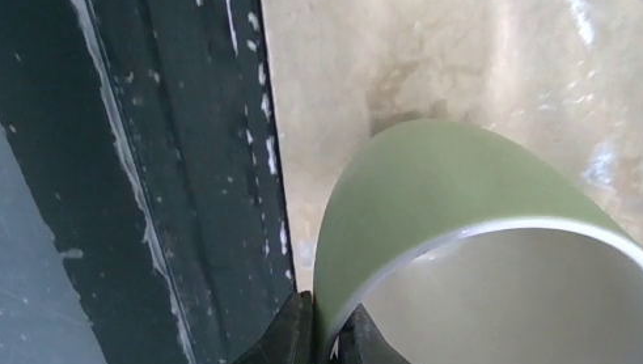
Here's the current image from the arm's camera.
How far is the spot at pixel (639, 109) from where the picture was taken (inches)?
9.2
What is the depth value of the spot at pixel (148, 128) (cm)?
24.0
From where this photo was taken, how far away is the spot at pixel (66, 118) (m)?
0.234
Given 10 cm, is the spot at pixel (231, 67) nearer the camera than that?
no
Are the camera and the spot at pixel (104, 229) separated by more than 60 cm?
no
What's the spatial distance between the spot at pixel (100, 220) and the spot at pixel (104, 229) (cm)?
0.5
